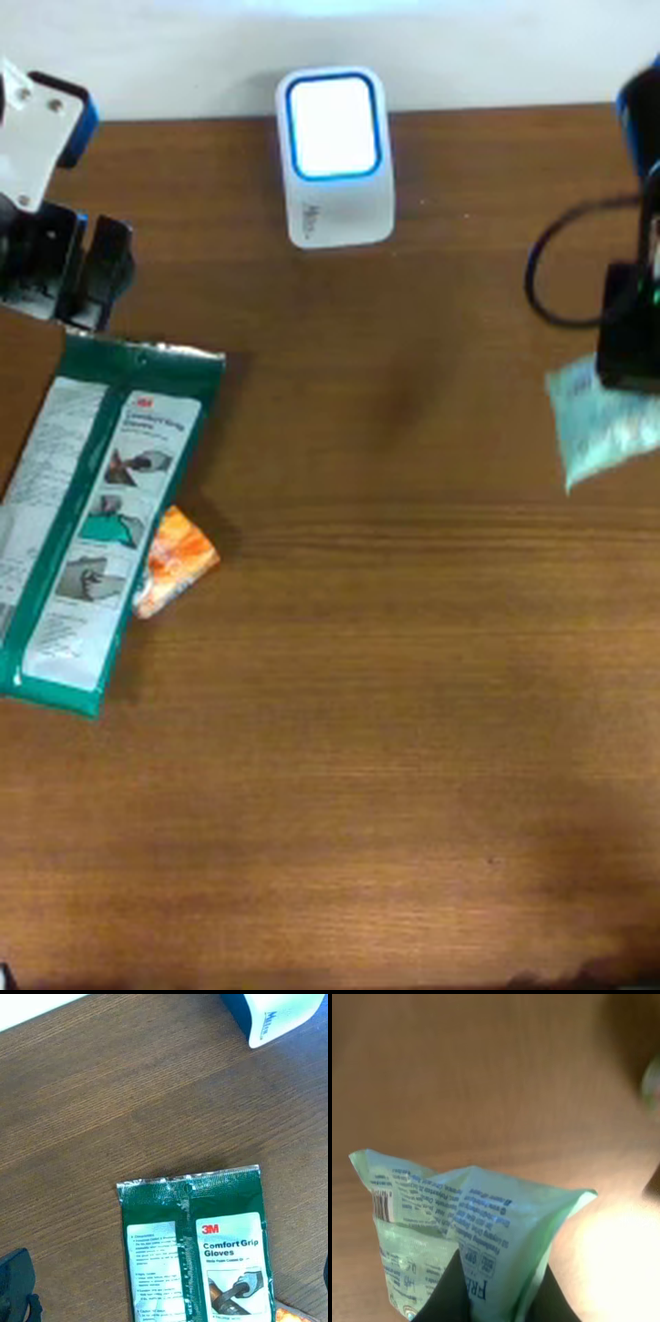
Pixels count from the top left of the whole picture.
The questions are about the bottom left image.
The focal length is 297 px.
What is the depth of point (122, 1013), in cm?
33.8
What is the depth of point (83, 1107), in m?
0.32
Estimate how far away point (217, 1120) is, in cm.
32.0
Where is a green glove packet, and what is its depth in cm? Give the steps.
Location: (194, 1244)
Edge pixels: (125, 1260), (268, 1243)
Size in pixels = sqrt((268 - 125)^2 + (1260 - 1243)^2) = 144 px
Real size ≈ 13.8 cm
Depth = focal length * real size / size in pixels = 297 * 13.8 / 144 = 28.5 cm
